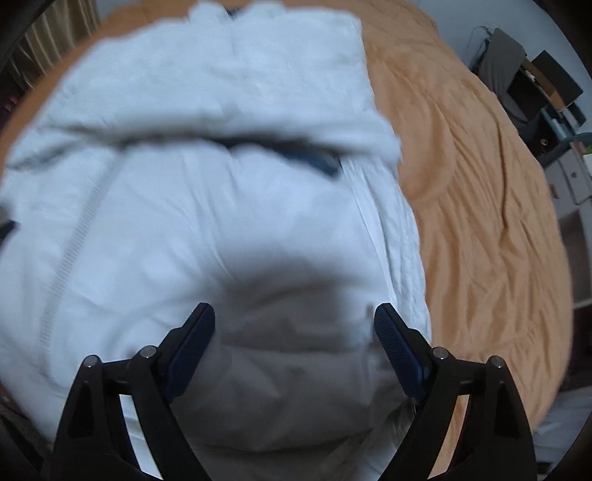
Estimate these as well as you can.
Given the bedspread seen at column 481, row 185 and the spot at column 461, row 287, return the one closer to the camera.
The spot at column 461, row 287.
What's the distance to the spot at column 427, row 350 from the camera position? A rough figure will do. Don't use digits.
Seventy-three millimetres.
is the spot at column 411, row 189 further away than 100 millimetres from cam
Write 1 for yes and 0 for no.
1
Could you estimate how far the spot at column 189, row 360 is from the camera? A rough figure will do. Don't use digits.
Eighty-one millimetres.
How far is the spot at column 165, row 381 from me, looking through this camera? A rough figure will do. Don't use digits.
Sixty-two millimetres.
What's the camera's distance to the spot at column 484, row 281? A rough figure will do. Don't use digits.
Two hundred five millimetres.
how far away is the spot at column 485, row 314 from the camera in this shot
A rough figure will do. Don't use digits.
One hundred ninety-one millimetres.
